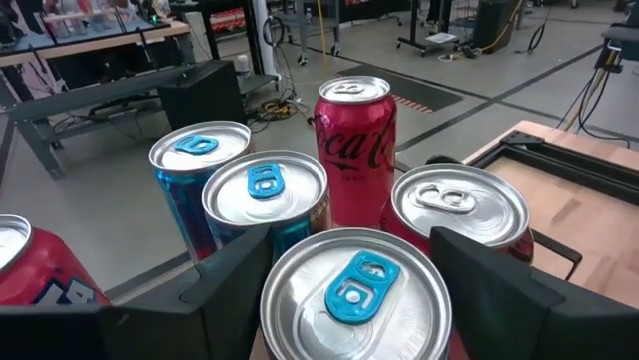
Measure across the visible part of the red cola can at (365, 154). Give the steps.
Physical size ≈ 6.1 cm
Opposite edges: (318, 155), (395, 154)
Size in pixels = √((395 − 318)² + (155 − 154)²) = 77 px
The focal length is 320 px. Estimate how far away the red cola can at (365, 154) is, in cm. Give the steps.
Depth = focal length × physical size / size in pixels = 320 × 6.1 / 77 = 25.4 cm
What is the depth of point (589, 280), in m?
0.394
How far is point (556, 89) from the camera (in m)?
2.898
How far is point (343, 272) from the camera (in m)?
0.083
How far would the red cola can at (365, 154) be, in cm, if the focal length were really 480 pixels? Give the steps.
Depth = focal length × physical size / size in pixels = 480 × 6.1 / 77 = 38.0 cm
